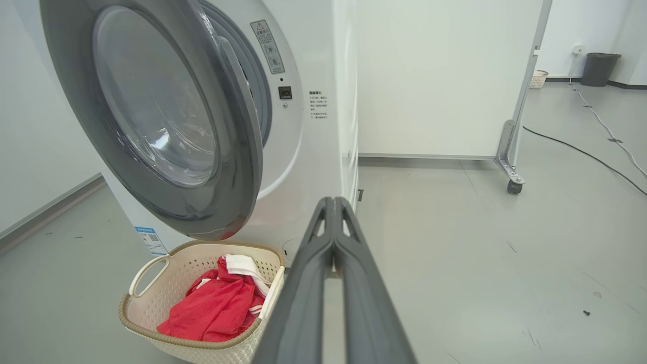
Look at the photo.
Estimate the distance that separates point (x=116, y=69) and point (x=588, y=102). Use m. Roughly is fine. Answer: About 2.63 m apart.
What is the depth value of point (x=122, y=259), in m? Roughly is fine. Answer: The depth is 0.74 m.
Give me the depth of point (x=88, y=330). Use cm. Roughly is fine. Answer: Estimated at 54 cm.
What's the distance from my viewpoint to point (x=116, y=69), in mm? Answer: Maybe 437 mm.
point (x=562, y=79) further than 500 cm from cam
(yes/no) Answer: no
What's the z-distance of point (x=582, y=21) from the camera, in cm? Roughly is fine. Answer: Roughly 204 cm.
